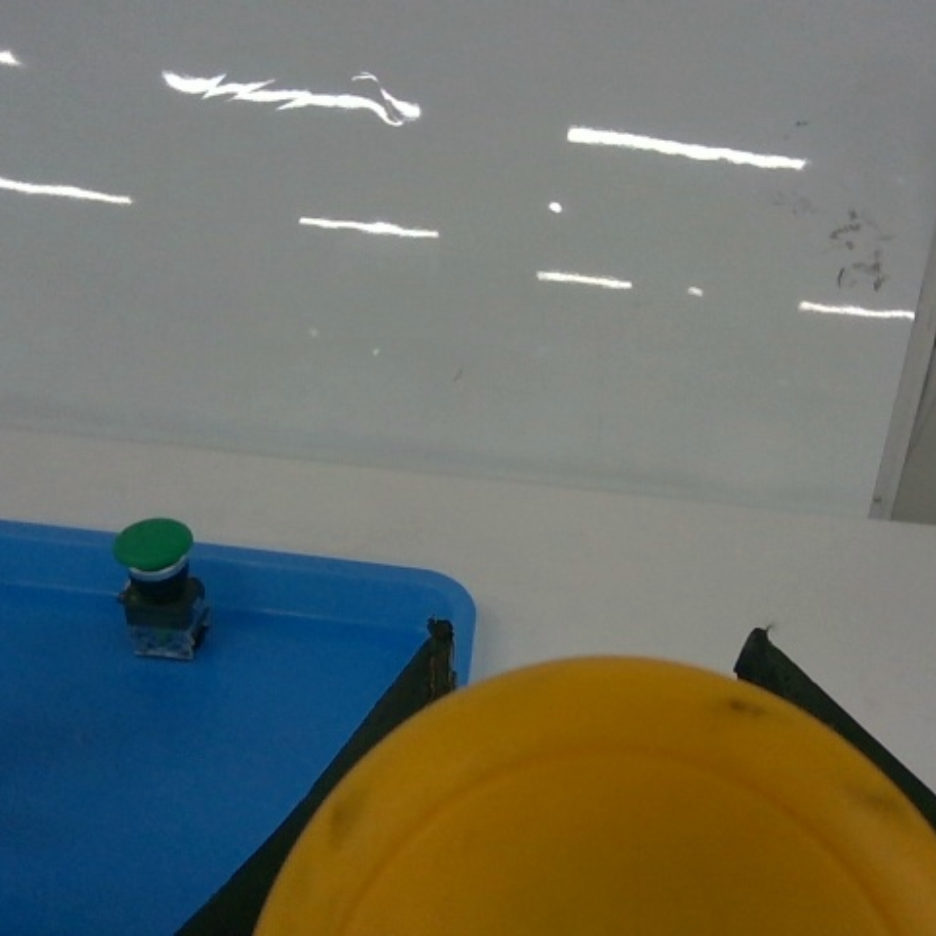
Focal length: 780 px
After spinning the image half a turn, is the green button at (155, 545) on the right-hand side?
yes
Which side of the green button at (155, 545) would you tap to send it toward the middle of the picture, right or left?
left
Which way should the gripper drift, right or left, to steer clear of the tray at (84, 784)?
right
